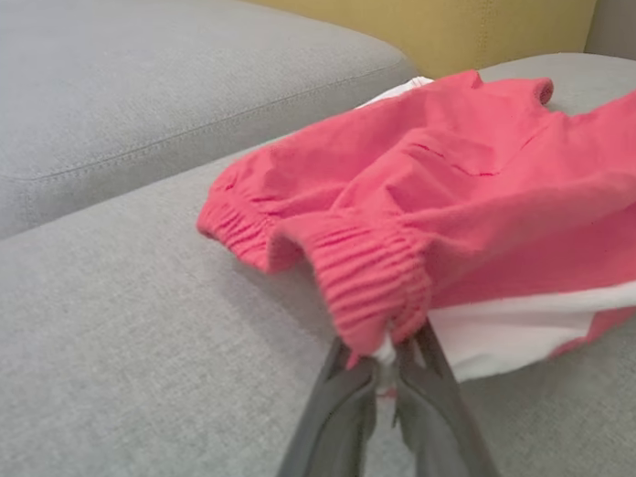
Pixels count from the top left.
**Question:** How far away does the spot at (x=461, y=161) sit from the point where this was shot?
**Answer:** Approximately 236 millimeters.

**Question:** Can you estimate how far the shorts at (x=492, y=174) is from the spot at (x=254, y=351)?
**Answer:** The distance is about 152 millimeters.

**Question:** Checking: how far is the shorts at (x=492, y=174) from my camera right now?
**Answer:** The camera is 230 millimeters from the shorts at (x=492, y=174).

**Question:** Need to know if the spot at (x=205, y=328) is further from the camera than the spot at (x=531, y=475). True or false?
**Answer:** true

